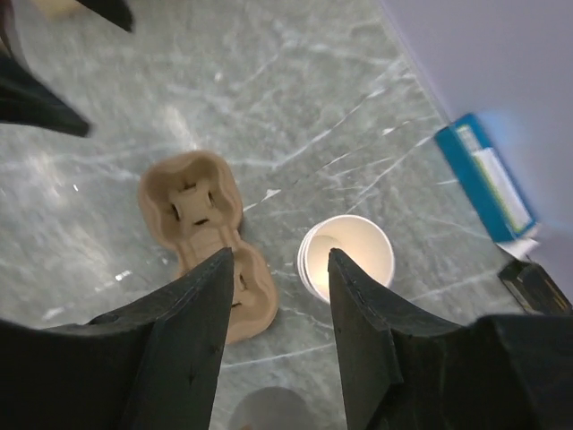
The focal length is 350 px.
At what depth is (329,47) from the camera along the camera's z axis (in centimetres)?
52.0

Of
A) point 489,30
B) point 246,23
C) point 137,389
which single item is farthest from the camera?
point 246,23

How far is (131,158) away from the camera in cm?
45.2

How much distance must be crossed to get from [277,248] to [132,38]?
1.129 ft

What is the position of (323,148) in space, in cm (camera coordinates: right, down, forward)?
(4.3, -9.2, 49.8)

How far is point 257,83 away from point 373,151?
19.2cm

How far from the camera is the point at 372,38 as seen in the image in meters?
0.53

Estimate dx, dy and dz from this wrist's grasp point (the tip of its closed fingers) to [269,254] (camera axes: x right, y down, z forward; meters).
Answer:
(-0.027, 0.037, 0.317)

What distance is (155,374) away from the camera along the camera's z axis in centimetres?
6.6

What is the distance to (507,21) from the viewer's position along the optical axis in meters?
0.40

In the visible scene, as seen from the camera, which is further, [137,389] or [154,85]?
[154,85]

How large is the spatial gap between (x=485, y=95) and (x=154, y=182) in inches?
17.31

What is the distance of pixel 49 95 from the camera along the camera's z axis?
0.555 feet

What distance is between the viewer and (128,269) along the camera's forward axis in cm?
43.4

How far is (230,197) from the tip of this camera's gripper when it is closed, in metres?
0.26

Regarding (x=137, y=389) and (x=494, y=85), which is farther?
(x=494, y=85)

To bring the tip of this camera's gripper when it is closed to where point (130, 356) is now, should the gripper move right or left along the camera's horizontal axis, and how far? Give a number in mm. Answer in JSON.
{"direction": "left", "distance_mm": 21}

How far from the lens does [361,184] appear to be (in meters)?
0.50

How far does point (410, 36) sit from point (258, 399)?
0.56 m

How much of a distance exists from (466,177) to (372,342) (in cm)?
51.1

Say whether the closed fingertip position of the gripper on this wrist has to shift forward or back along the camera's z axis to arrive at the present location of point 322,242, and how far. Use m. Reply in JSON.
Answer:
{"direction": "forward", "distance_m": 0.219}

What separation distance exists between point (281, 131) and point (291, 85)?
70 millimetres

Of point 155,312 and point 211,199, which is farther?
point 211,199

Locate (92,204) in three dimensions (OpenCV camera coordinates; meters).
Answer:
(-0.251, -0.011, 0.437)

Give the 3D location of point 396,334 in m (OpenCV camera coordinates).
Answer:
(0.018, 0.022, 0.063)

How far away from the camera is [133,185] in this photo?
0.45m

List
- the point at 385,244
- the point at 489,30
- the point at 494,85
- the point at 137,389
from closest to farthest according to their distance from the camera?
the point at 137,389, the point at 385,244, the point at 489,30, the point at 494,85
